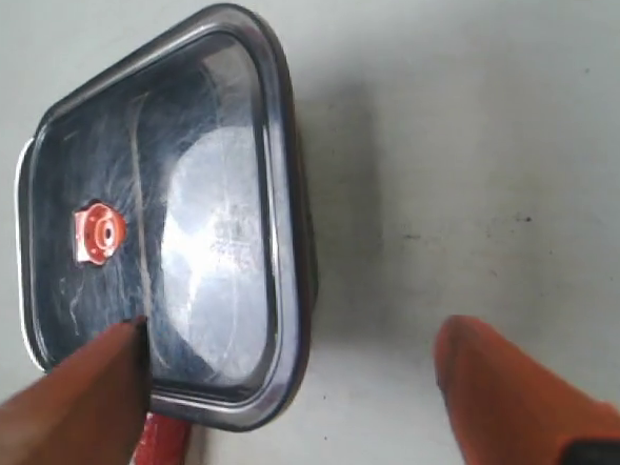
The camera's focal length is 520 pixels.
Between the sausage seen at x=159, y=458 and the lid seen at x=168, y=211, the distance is 17.8 centimetres.
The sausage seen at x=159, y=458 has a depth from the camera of 31.6 centimetres.
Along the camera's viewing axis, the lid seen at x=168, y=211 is 21.6 centimetres out.
